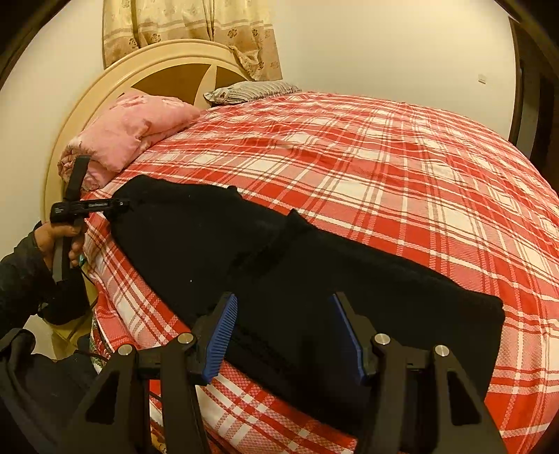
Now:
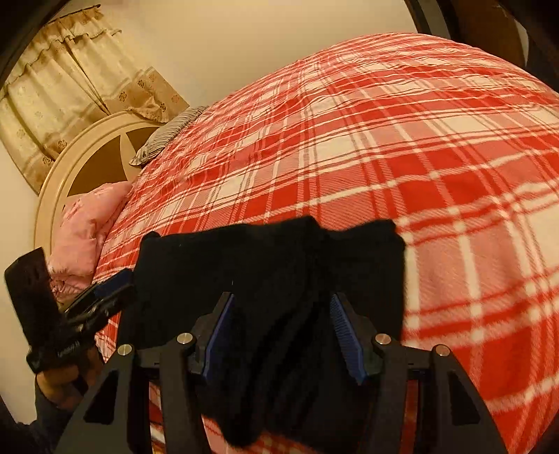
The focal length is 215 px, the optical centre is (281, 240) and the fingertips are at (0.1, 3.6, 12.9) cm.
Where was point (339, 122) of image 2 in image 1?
[459, 199]
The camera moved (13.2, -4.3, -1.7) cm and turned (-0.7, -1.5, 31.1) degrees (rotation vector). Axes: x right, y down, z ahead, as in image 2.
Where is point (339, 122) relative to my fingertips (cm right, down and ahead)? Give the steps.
Match in image 1: (459, 199)
Lens distortion: too large to triangulate
Depth by eye ≈ 26.0 cm
Right of the camera ≈ 8.0 cm
Down from the camera ≈ -16.4 cm
From the fingertips = (right, down, depth) − fingertips = (8.0, -16.4, 26.0) − (0.1, 3.6, 12.9) = (7.9, -20.0, 13.1) cm
Between the fingers? no
